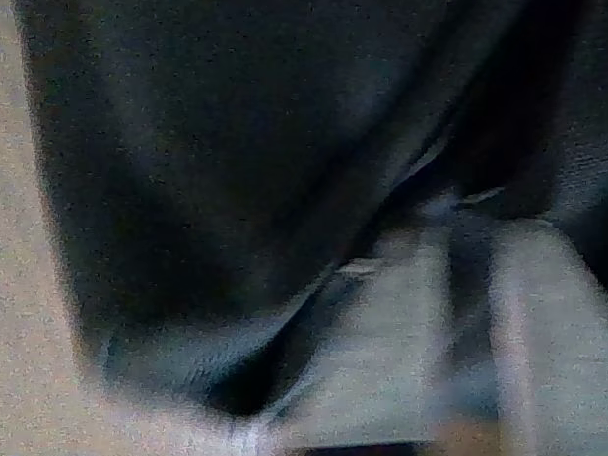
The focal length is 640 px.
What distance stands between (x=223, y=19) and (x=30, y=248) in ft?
0.262

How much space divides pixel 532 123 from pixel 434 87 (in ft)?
0.091

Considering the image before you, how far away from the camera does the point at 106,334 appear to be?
17.8cm

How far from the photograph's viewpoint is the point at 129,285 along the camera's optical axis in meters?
0.175

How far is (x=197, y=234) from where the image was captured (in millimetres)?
174

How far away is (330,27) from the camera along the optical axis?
15.0 centimetres

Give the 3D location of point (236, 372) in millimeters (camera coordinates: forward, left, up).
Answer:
(192, 19, -43)

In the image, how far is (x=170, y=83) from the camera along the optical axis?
15.2cm

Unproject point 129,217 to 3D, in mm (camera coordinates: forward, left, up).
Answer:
(170, 42, 2)

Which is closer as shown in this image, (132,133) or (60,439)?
(132,133)

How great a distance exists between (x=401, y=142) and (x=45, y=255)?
9.7 centimetres

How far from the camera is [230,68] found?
0.152 m

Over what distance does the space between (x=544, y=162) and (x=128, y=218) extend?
0.346 ft

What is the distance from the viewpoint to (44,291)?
186 mm

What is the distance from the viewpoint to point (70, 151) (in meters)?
0.161

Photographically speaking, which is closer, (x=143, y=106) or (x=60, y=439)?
(x=143, y=106)

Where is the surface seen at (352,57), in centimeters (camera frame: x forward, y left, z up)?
(15.5, -1.2, 4.0)

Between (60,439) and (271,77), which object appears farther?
(60,439)

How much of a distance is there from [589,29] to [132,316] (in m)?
0.135

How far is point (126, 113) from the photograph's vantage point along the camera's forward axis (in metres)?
0.156

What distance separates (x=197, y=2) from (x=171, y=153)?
3.7cm
